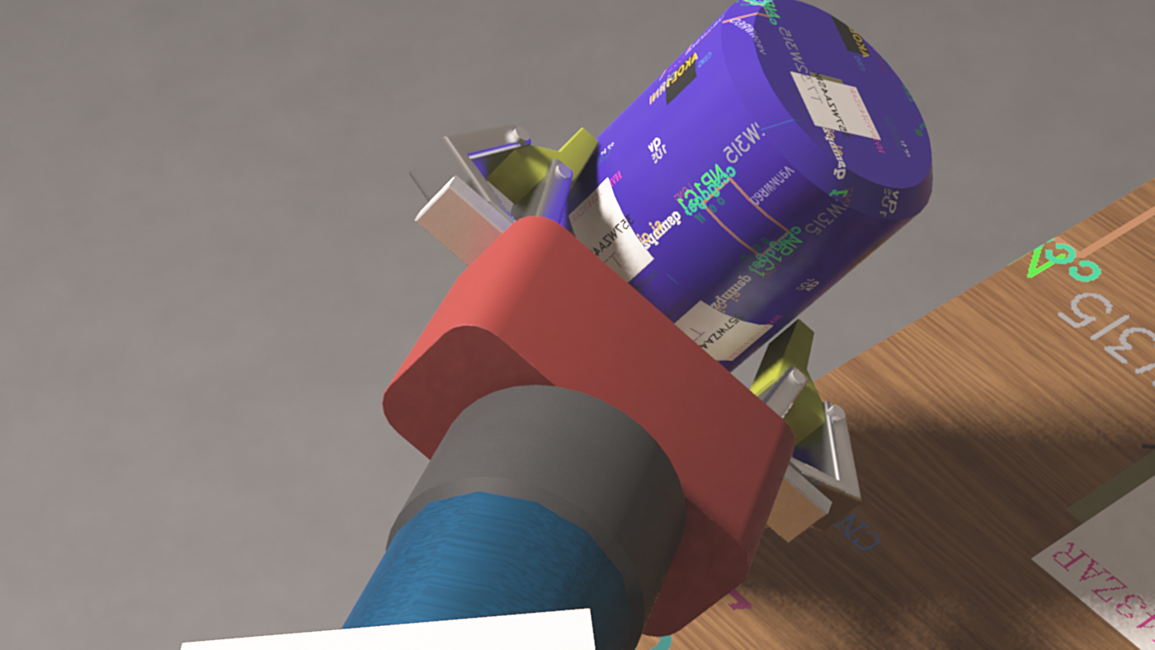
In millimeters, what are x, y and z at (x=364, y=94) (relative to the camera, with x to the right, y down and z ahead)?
(-170, -184, 1878)

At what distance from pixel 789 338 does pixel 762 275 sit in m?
0.03

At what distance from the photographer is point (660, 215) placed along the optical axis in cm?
62.9

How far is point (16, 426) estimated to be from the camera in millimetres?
1626

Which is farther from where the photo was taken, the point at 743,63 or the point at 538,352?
the point at 743,63

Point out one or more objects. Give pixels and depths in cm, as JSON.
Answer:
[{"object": "jar", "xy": [754, 174], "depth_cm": 61.0}]

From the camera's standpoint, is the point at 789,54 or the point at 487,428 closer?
the point at 487,428

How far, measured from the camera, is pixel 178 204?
70.46 inches

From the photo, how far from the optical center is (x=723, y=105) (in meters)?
0.61

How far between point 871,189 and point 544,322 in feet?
0.34

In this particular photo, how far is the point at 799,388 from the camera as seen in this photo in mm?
640

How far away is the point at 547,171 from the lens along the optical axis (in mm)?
628

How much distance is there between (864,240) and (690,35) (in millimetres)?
1309

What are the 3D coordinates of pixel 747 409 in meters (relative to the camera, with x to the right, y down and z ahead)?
(0.043, 0.021, 0.597)

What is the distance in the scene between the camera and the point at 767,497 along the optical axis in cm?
58.3

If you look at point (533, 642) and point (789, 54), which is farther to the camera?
point (789, 54)

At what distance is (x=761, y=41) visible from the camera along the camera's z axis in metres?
0.62

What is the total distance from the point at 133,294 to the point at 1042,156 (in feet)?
2.26
